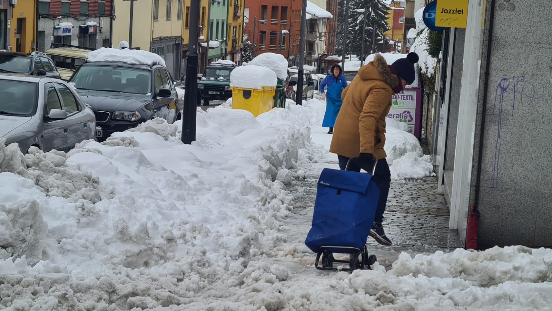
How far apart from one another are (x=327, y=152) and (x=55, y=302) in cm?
923

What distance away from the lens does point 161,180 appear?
7.23 metres

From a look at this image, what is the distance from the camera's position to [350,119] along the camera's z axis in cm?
647

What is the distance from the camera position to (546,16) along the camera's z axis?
6383 millimetres

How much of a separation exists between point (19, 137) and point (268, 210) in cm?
289

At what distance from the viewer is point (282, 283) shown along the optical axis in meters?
5.27

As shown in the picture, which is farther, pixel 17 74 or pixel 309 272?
pixel 17 74

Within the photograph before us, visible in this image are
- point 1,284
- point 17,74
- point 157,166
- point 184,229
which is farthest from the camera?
point 17,74

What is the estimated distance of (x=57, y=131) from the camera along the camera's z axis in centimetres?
897

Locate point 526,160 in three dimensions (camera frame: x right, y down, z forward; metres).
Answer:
(2.26, 0.05, 6.58)

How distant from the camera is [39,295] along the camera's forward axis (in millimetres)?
4277

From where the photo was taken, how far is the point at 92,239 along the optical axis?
204 inches

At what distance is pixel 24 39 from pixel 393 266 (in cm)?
2980

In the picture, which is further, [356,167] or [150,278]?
[356,167]

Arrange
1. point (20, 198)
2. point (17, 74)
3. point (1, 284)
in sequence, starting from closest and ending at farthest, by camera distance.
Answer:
point (1, 284), point (20, 198), point (17, 74)

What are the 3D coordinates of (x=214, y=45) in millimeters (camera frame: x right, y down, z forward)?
(-5415, -9609, 63844)

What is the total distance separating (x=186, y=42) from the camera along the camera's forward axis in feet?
208

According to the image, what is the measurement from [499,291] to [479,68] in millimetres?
2302

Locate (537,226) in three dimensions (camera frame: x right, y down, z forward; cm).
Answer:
(239, 65, 666)

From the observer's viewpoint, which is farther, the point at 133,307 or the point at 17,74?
the point at 17,74

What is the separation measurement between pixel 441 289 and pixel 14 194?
3.06 metres

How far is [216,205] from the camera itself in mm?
7102

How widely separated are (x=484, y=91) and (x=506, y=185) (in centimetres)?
89
